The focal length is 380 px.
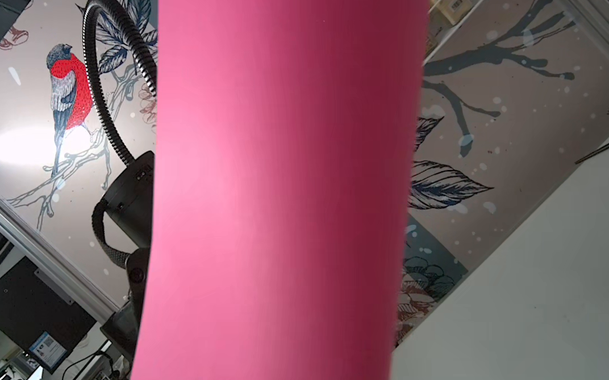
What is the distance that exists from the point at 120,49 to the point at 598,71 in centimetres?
90.8

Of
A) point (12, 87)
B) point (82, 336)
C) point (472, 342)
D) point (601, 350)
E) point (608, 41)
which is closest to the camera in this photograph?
point (601, 350)

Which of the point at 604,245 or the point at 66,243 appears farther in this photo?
the point at 66,243

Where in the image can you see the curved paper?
[287,146]

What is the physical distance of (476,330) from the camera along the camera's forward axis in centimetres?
63.4

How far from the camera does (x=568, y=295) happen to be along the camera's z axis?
558 millimetres

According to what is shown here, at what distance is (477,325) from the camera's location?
63.9 cm

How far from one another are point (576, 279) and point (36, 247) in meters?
0.922

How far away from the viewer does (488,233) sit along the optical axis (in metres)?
0.820

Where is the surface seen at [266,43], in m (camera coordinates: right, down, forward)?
(-0.006, -0.021, 0.059)

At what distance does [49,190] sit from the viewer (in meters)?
0.730

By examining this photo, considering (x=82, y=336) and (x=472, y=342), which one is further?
(x=82, y=336)

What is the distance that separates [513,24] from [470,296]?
476 mm

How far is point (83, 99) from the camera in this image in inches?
28.13

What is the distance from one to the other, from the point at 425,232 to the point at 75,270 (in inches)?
28.75

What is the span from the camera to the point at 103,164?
2.411 ft

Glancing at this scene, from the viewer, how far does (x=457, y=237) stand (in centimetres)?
81.8

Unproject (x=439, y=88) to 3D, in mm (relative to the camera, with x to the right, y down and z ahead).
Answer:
(254, -184, 778)
